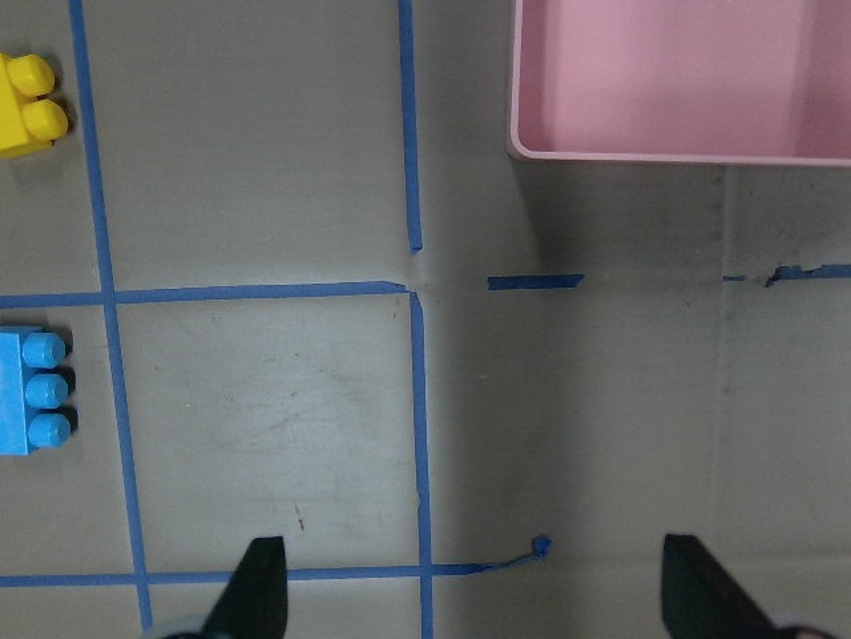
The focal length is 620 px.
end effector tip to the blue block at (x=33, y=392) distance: 442 millimetres.
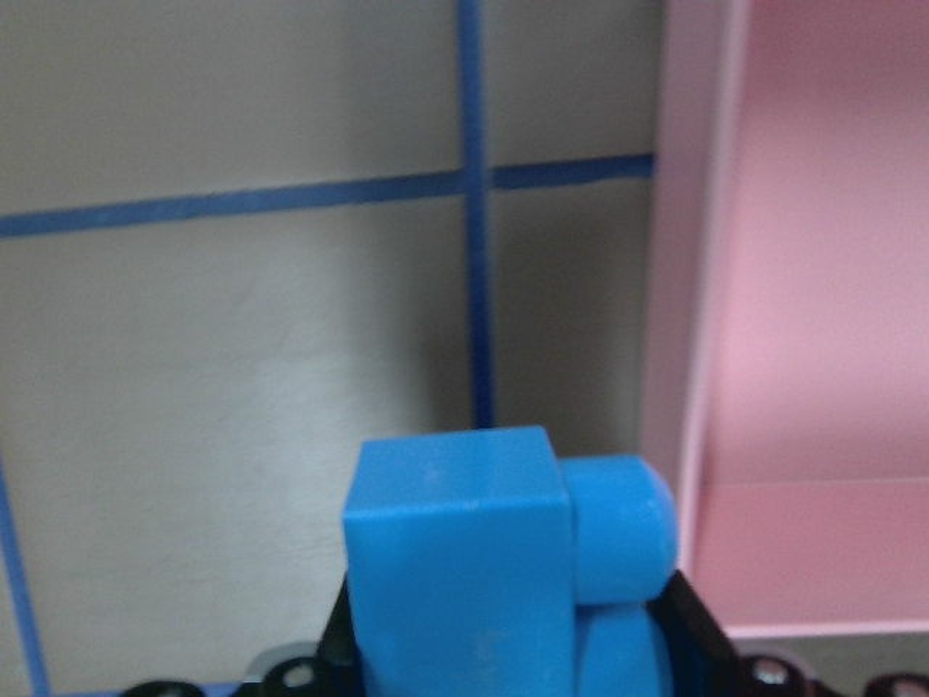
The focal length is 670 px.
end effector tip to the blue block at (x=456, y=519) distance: 58 millimetres.
